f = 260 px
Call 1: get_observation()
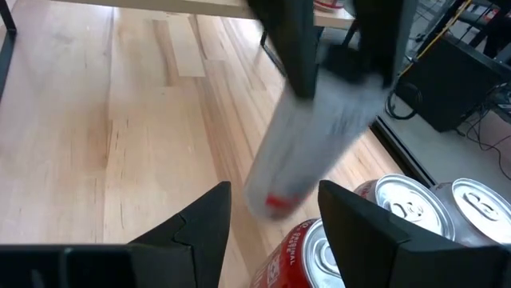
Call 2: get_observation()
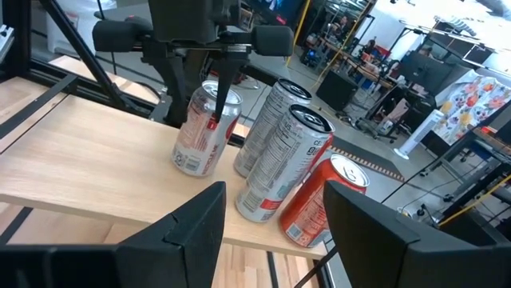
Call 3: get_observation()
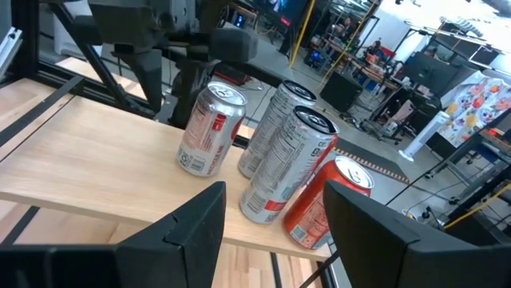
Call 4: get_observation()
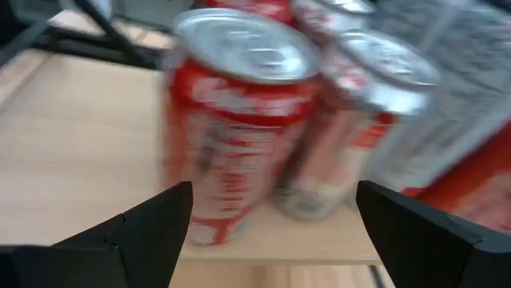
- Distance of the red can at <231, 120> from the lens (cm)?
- Roughly 10.4 centimeters.
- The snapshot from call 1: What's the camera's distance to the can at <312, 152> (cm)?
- About 12.7 centimeters from the camera.
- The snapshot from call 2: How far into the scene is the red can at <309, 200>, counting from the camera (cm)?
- Maybe 32.0 centimeters.
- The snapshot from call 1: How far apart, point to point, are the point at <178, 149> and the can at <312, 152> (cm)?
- Just about 20.9 centimeters.
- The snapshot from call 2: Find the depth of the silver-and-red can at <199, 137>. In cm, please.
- 33.6 centimeters or so.
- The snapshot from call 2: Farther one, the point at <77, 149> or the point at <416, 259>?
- It would be the point at <77, 149>.
